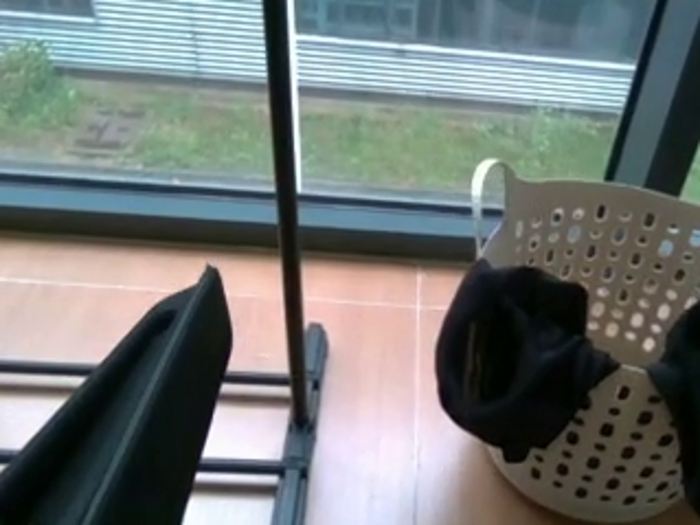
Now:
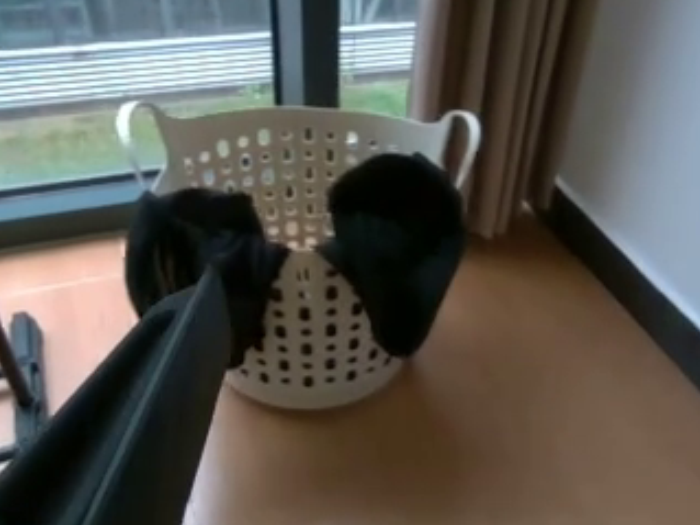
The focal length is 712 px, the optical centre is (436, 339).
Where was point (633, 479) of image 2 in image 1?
out of view
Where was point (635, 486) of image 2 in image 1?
out of view
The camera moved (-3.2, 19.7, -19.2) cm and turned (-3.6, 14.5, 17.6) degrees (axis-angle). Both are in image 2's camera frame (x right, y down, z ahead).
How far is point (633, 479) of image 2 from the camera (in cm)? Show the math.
Match in image 1: out of view, so can't triangulate
Depth ≈ 94.3 cm
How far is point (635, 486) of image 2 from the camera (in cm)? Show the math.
Match in image 1: out of view, so can't triangulate
Depth ≈ 93.7 cm
